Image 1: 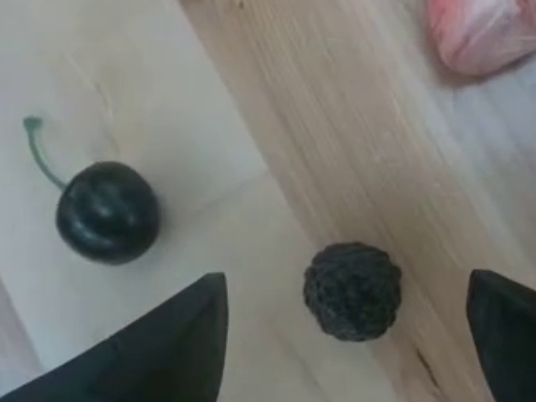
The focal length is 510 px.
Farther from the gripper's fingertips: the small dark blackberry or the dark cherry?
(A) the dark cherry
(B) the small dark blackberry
(A)
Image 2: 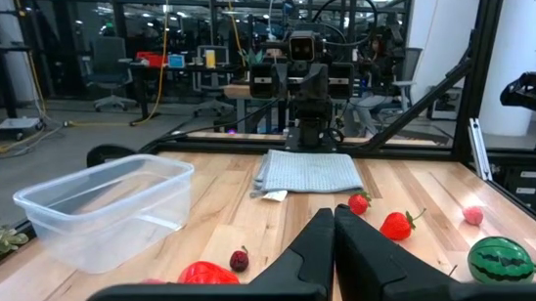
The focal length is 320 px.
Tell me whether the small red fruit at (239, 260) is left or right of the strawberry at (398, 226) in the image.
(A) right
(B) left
(B)
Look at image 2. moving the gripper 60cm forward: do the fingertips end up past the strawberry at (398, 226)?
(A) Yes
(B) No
(A)
